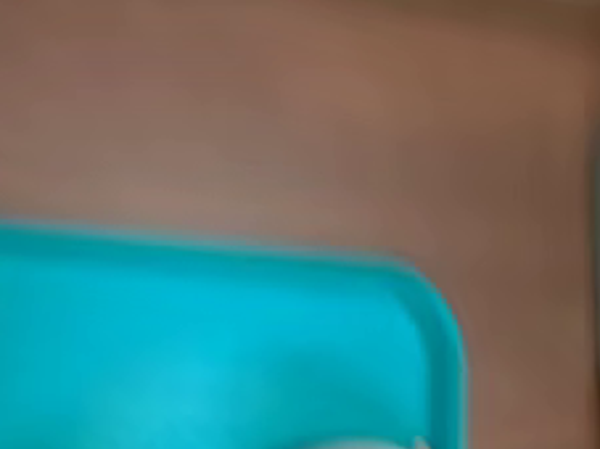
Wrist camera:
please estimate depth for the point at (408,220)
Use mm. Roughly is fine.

496 mm

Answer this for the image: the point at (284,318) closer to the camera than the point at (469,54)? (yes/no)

Yes

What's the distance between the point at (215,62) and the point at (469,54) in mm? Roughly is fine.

160 mm

